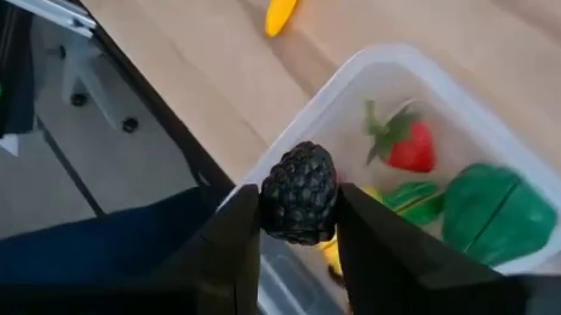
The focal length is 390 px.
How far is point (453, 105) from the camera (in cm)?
16.2
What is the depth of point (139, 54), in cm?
36.8
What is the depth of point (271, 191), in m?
0.101
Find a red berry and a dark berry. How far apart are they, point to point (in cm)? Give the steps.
Red berry: pixel (412, 146), depth ≈ 21.0 cm
Dark berry: pixel (300, 193), depth ≈ 9.7 cm
Gap in the image plane ≈ 7.1 cm
Depth gap = 21.0 - 9.7 = 11.3 cm
Straight-line distance = sqrt(gap in the image plane^2 + depth gap^2) = sqrt(7.1^2 + 11.3^2) = 13.3 cm
